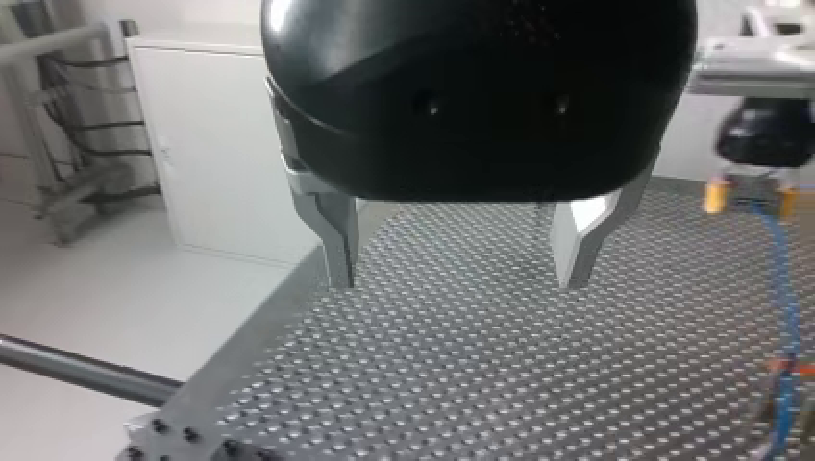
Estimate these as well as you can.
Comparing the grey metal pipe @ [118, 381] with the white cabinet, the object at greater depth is the white cabinet.
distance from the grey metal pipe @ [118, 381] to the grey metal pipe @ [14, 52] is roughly 163.6 centimeters
